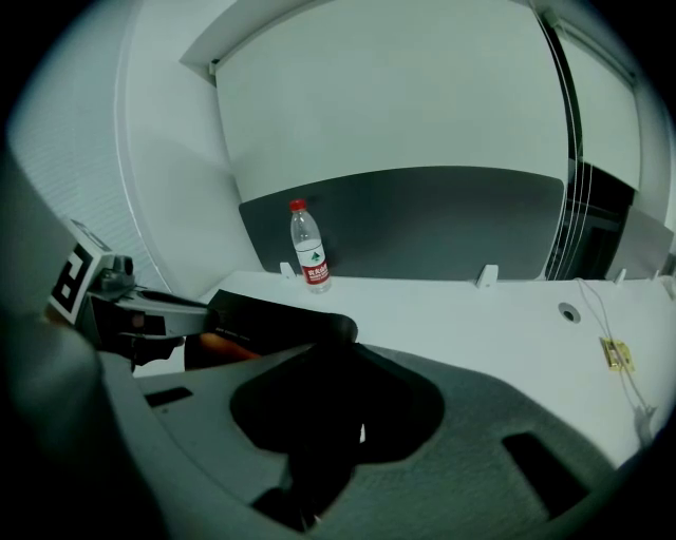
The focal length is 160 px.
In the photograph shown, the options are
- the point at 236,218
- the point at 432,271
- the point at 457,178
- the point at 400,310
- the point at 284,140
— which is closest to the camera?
the point at 457,178

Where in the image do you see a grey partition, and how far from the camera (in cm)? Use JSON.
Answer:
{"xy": [423, 223], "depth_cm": 28.7}

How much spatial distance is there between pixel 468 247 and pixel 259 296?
540mm

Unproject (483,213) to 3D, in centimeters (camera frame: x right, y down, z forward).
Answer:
(27.2, -9.9, 23.2)

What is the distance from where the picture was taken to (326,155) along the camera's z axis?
1.428 feet

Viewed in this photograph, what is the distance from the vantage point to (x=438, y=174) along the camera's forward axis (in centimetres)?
23.0

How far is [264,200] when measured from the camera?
0.371 meters

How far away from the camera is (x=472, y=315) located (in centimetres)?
24.8

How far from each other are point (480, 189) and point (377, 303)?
30.3cm

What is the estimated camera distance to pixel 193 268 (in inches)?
18.81

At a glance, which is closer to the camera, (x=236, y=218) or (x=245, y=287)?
(x=245, y=287)

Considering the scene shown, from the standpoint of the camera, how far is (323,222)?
0.355 meters

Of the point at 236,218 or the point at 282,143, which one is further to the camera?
the point at 236,218

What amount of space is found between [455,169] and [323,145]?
383 millimetres

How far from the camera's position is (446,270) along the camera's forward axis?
1.056ft

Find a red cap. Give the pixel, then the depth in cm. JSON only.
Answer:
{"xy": [298, 205], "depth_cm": 29.9}

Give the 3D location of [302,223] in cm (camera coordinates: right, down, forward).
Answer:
(-7.5, -8.7, 31.3)

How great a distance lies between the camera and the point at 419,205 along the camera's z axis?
27.0 cm

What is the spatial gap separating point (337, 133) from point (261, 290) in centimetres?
53.0
